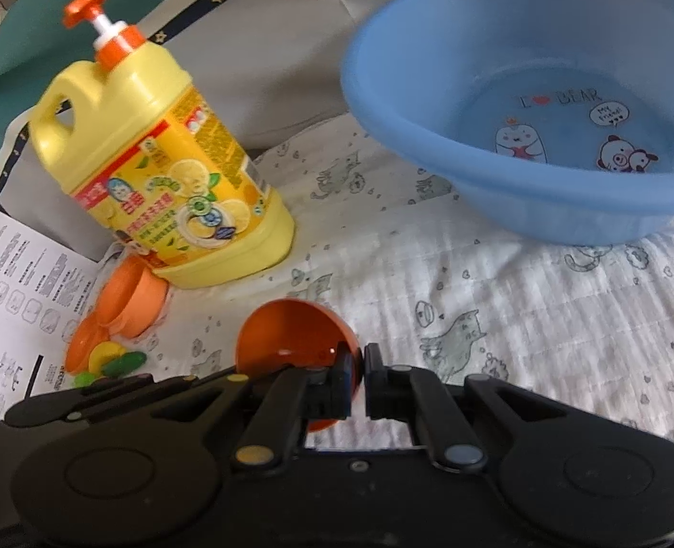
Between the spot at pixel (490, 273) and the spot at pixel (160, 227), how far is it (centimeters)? ~23.1 centimetres.
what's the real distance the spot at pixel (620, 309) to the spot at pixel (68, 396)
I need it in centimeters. ~28.0 centimetres.
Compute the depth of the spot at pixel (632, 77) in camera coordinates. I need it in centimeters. ~17.8 centimetres.
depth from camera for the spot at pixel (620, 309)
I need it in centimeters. ~13.8 centimetres.
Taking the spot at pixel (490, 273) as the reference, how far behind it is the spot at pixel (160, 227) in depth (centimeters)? ~5.8 centimetres.
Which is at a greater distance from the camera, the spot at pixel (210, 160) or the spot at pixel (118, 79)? The spot at pixel (210, 160).
